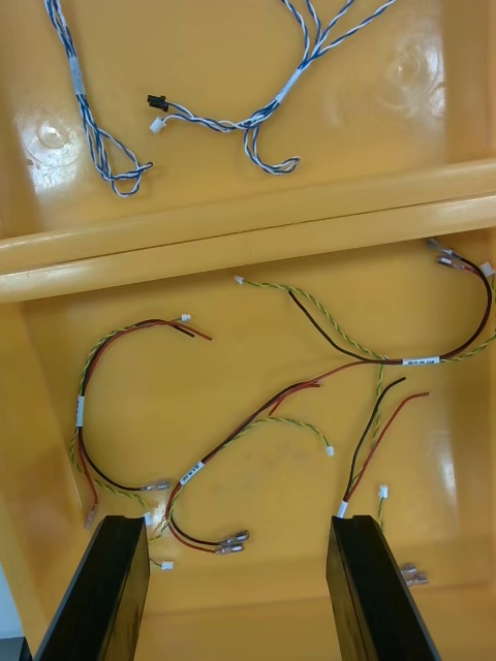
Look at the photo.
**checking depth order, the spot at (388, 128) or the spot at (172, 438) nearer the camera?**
the spot at (388, 128)

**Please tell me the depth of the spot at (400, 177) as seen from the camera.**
18 centimetres

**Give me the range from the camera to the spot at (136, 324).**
27 centimetres

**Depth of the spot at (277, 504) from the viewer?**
30 centimetres

